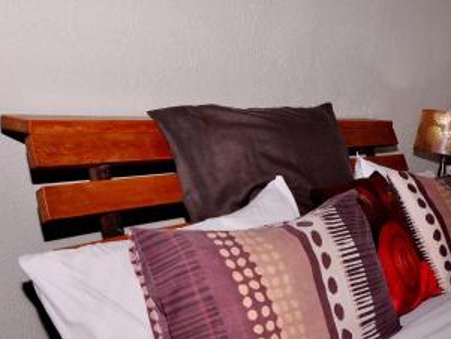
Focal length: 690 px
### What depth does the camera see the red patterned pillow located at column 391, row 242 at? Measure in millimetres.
2171

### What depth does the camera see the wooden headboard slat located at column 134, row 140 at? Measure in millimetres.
2066

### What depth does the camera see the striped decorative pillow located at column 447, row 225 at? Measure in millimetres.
2365

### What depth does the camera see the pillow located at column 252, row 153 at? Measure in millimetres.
2191

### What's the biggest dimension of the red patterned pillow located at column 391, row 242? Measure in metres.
0.433

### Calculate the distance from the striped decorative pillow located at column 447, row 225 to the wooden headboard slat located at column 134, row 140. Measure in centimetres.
106.7

